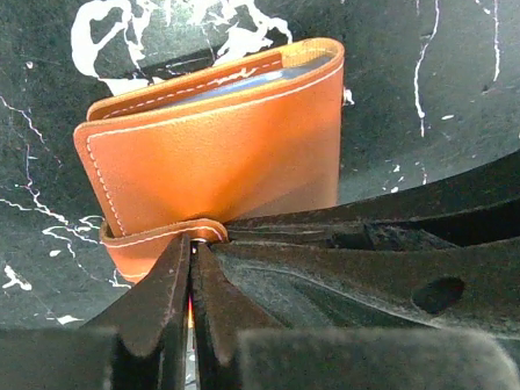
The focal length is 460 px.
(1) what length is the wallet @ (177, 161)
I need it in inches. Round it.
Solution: 3 in
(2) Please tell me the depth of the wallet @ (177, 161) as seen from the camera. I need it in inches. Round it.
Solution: 5 in
